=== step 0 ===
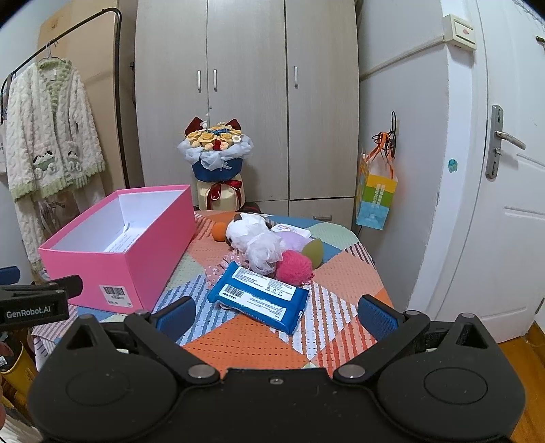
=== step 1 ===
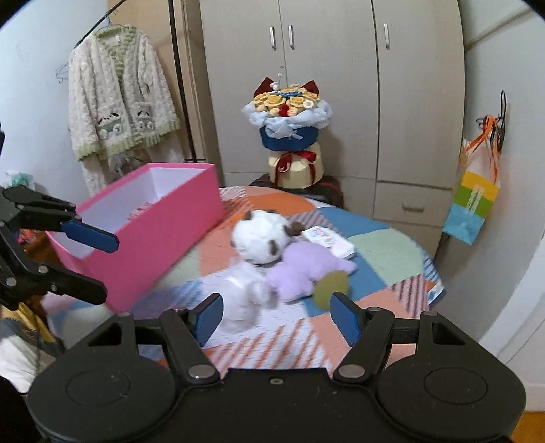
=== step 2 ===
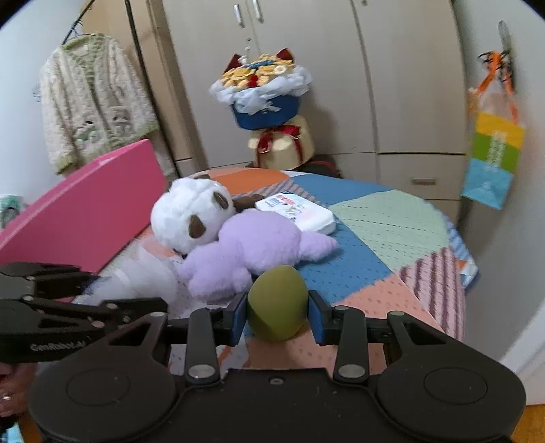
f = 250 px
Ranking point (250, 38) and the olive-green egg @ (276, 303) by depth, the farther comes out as point (250, 38).
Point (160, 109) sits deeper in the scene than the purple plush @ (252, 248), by 87.5 centimetres.
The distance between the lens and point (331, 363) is 13.4 centimetres.
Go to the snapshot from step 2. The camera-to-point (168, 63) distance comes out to 91.8 centimetres.
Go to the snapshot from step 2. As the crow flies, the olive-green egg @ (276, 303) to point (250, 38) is 92.4 centimetres.
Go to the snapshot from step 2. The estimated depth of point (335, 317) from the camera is 10.2 centimetres.
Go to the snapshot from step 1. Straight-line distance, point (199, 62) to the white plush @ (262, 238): 120.0 centimetres.
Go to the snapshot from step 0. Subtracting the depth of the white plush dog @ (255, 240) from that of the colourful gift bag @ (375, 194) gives 40.7 centimetres.
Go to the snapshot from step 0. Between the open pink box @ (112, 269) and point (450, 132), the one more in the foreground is the open pink box @ (112, 269).
